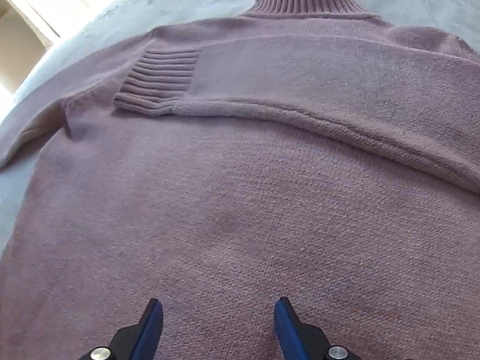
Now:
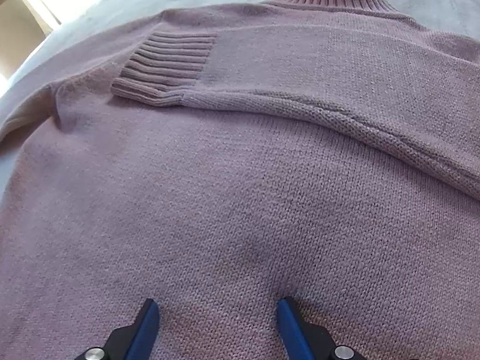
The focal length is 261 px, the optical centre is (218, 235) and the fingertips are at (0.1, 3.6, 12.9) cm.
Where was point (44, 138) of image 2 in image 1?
[57, 147]
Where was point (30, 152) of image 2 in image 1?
[46, 159]
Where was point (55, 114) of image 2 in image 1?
[65, 125]
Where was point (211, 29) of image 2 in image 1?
[196, 44]
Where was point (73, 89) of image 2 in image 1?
[81, 103]
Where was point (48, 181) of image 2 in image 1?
[63, 181]
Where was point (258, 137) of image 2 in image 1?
[232, 136]
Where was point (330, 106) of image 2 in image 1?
[288, 106]
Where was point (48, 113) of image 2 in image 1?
[59, 124]
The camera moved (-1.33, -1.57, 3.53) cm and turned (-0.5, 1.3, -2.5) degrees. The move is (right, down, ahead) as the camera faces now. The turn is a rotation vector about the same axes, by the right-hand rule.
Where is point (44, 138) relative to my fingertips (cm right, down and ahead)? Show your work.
Same point in image 1: (57, 147)
Lens distortion: too large to triangulate
Depth ≈ 17.5 cm
Right of the camera ≈ -14.9 cm
Down from the camera ≈ -8.3 cm
Offset = (right, down, depth) − fingertips = (-14.9, -8.3, 17.5) − (0.1, 3.6, 12.9) = (-15.0, -11.9, 4.6) cm
Is that point where the fingertips would close? no
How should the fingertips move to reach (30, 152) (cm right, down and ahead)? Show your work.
Same point in image 1: (46, 159)
Lens distortion: too large to triangulate
Depth ≈ 17.2 cm
Right of the camera ≈ -16.0 cm
Down from the camera ≈ -7.1 cm
Offset = (right, down, depth) − fingertips = (-16.0, -7.1, 17.2) − (0.1, 3.6, 12.9) = (-16.1, -10.7, 4.3) cm
Is that point where the fingertips would close? no
